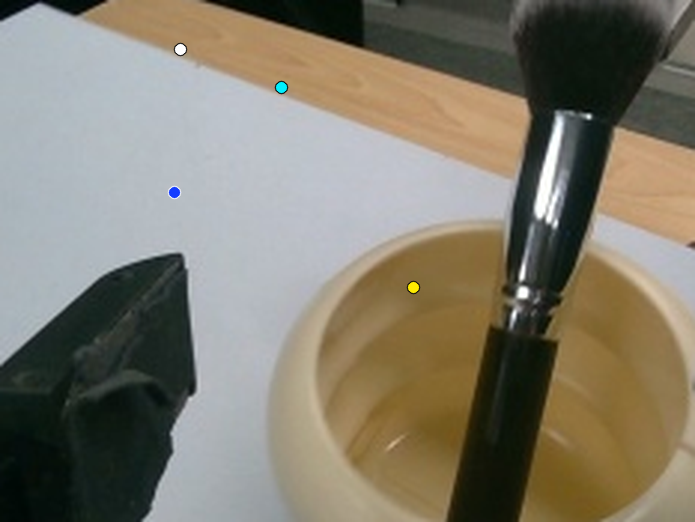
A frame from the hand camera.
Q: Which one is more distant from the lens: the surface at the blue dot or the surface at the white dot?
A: the surface at the white dot
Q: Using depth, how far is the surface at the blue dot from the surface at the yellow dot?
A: 8.4 in
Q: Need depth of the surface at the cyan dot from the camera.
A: 17.6 in
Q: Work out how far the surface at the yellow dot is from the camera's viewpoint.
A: 6.8 in
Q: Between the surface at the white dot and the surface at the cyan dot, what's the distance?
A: 4.2 in
